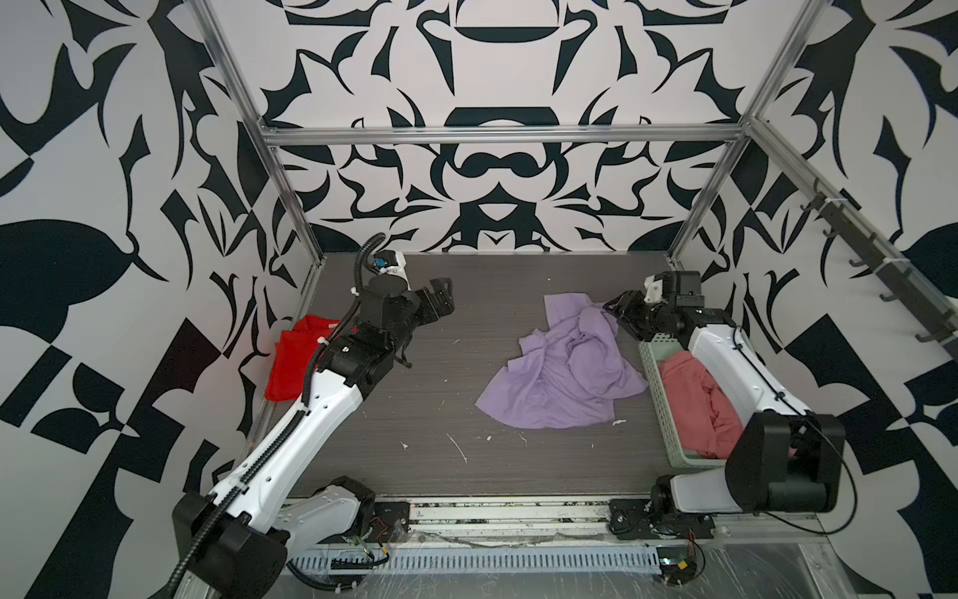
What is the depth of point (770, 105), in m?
0.881
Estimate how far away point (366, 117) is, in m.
0.942
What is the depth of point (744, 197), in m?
0.970
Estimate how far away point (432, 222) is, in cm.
117.6
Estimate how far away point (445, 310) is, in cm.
67.3
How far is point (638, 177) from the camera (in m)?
1.077
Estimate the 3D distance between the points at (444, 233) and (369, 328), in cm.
71.9
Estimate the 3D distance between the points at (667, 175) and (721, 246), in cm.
24.7
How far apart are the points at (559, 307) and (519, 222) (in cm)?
29.5
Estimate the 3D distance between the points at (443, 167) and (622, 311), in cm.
61.8
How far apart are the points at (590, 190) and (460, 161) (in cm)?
38.9
